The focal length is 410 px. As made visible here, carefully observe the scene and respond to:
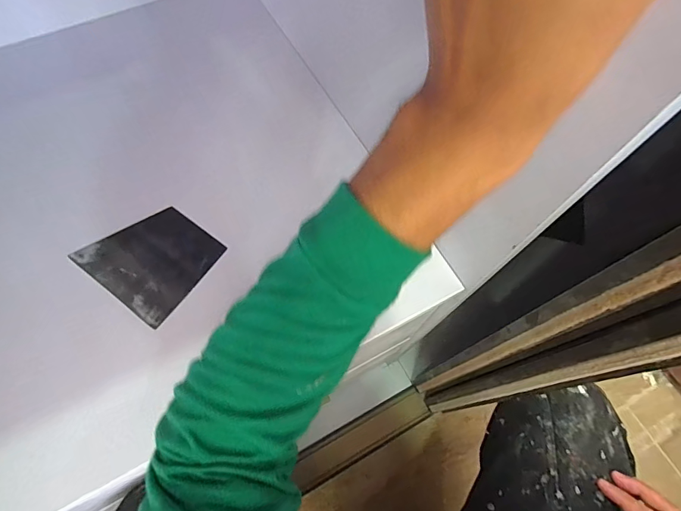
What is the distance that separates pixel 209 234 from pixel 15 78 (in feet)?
1.086

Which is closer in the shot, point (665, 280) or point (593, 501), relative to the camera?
point (665, 280)

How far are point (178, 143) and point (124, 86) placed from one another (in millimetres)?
110

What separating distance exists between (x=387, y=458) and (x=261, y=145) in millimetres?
641

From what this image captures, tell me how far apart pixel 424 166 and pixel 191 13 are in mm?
481

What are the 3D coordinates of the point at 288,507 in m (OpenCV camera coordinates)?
(-0.030, 0.140, 0.225)

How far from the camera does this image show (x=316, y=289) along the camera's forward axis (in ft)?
0.652

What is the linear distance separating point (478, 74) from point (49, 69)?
541mm

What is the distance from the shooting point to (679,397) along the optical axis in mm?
888

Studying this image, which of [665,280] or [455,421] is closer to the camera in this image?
[665,280]

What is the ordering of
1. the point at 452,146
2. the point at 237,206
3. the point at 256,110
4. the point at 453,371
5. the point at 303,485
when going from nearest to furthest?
1. the point at 452,146
2. the point at 237,206
3. the point at 256,110
4. the point at 453,371
5. the point at 303,485

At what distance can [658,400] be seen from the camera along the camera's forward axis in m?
0.887

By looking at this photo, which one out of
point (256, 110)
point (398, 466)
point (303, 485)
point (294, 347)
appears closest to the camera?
point (294, 347)

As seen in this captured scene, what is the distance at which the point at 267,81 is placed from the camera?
47.7 centimetres

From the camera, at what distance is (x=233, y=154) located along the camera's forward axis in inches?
17.35

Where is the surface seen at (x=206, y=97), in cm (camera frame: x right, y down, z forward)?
(-15.7, -18.2, 46.5)

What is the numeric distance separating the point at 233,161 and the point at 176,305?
169mm

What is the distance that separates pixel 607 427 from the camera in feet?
1.590

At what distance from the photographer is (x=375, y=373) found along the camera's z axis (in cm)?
76.2

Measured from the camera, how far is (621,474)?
1.520 feet

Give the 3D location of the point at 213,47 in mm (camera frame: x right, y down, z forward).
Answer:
(-155, -252, 488)

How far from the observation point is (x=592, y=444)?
0.471 metres

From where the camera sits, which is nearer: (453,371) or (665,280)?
(665,280)
